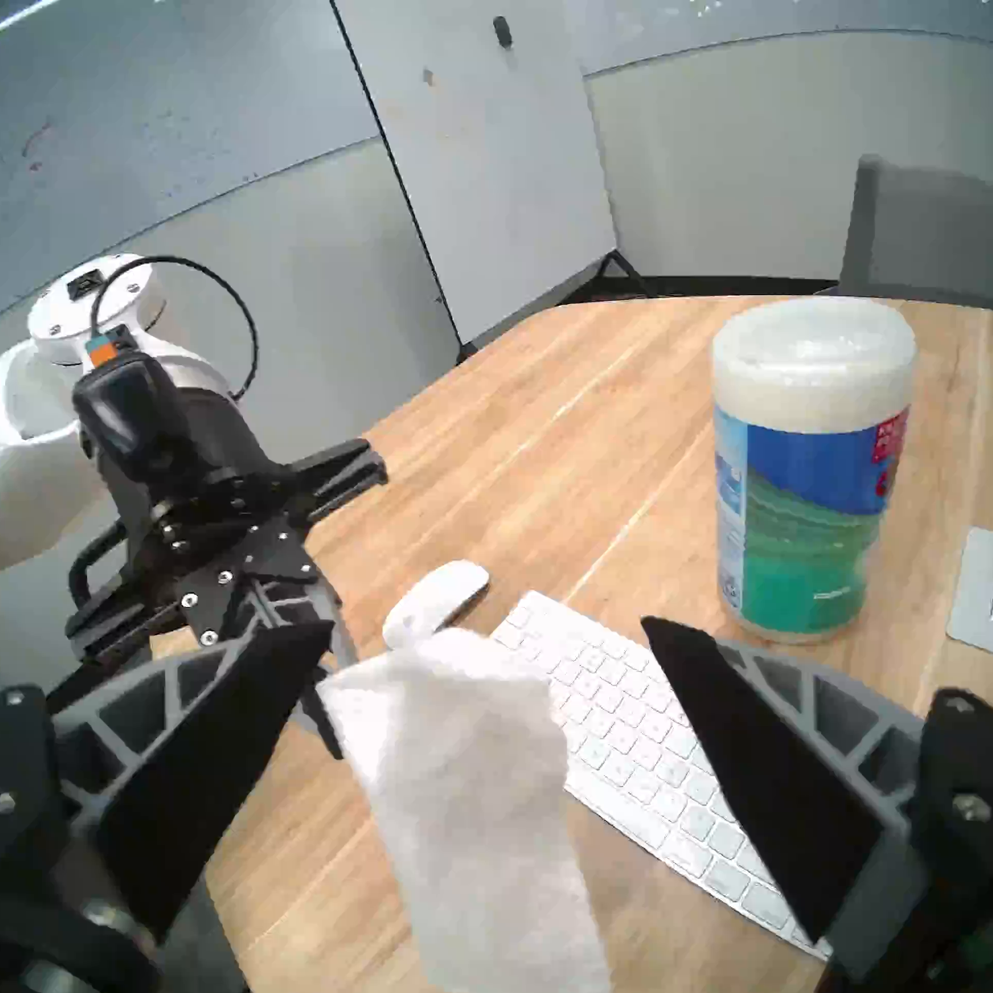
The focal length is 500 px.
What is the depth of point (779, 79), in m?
1.68
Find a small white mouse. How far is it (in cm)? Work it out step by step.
Location: (449, 588)
Opposite edges: (386, 644), (474, 563)
Span in pixels = sqrt((474 - 386)**2 + (644 - 563)**2) = 120 px
Real span ~ 11.2 cm
Depth = focal length * real span / span in pixels = 500 * 11.2 / 120 = 46.7 cm
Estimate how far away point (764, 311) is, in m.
0.27
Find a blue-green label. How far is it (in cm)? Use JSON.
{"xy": [801, 499], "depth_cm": 25.4}
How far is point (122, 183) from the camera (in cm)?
128.9
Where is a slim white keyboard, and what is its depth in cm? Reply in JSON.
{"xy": [641, 771], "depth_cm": 29.9}
